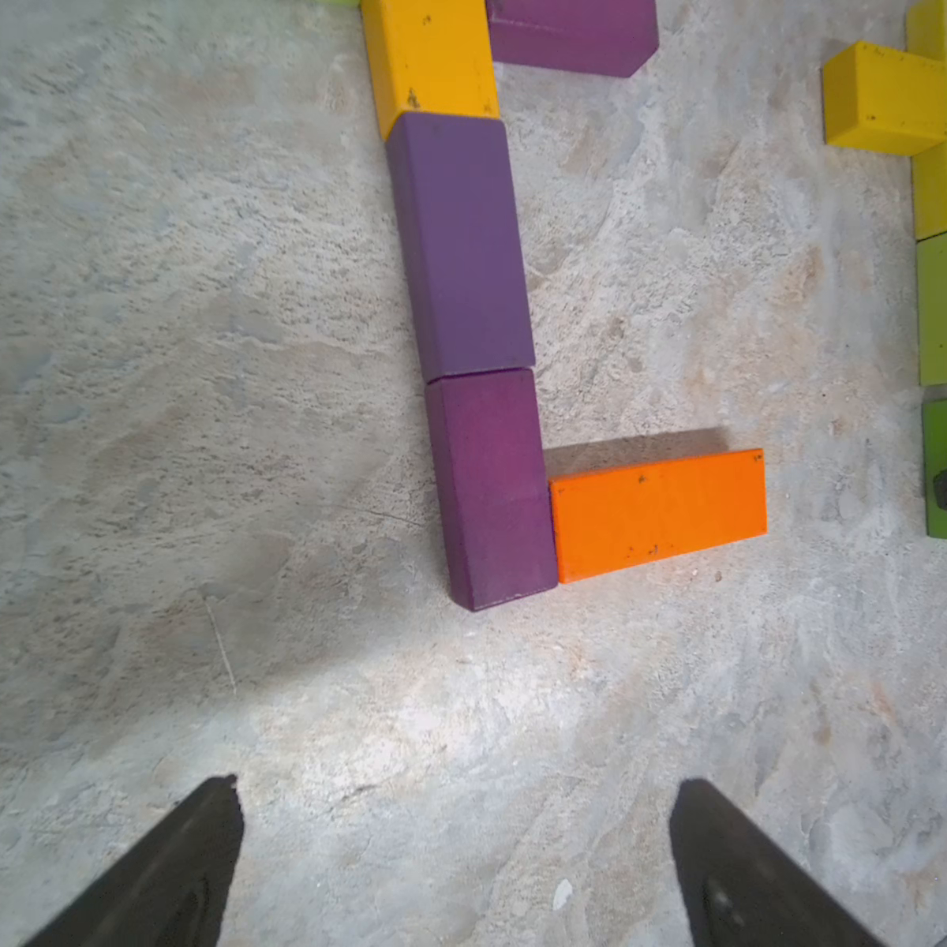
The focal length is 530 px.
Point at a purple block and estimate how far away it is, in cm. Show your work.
Location: (484, 409)
Edges: (438, 496), (547, 482)
Size in the image = sqrt((547 - 438)^2 + (496 - 482)^2) = 110 px
Real size ≈ 3.0 cm
Depth = focal length * real size / size in the image = 530 * 3.0 / 110 = 14.5 cm
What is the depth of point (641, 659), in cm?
18.0
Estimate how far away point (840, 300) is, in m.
0.214
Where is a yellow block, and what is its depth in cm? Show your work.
Location: (426, 37)
Edges: (370, 70), (490, 52)
Size in the image = sqrt((490 - 370)^2 + (70 - 52)^2) = 121 px
Real size ≈ 3.0 cm
Depth = focal length * real size / size in the image = 530 * 3.0 / 121 = 13.1 cm
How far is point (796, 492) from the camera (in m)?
0.209
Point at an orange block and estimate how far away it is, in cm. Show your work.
Location: (652, 510)
Edges: (652, 463), (668, 556)
Size in the image = sqrt((668 - 652)^2 + (556 - 463)^2) = 94 px
Real size ≈ 2.8 cm
Depth = focal length * real size / size in the image = 530 * 2.8 / 94 = 15.8 cm
